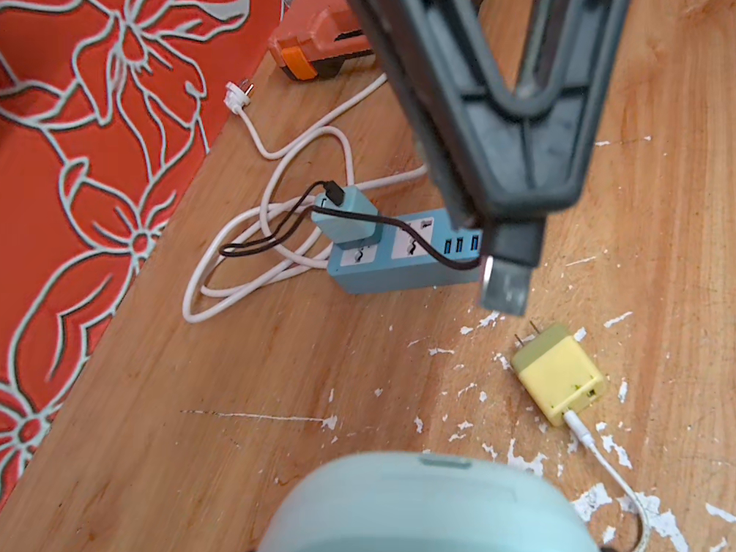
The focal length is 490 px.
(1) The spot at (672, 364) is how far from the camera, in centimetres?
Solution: 27cm
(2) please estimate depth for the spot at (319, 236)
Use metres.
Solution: 0.50m
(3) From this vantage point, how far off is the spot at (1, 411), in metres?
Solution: 0.57m
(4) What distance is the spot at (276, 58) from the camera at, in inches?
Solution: 26in
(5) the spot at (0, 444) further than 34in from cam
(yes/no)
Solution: No
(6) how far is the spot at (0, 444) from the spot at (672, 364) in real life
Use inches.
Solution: 26in
